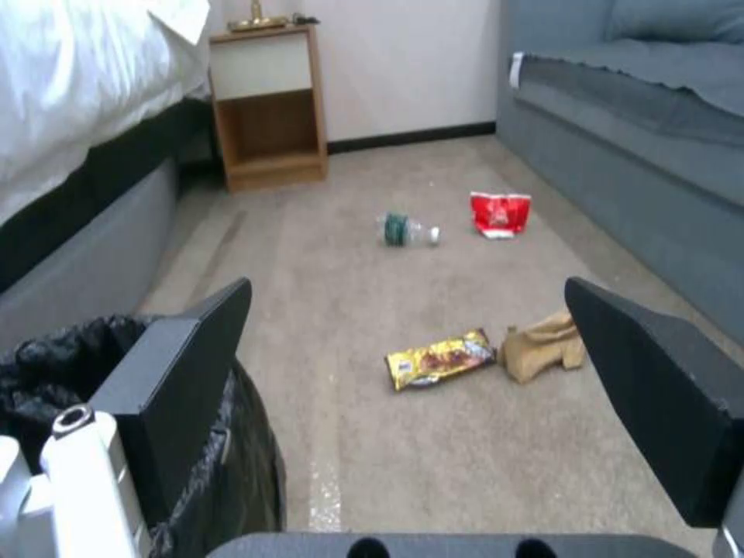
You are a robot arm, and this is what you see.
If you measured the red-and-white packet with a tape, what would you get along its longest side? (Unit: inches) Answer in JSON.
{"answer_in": 6}
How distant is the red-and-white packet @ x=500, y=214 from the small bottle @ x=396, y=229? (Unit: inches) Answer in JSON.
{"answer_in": 11}
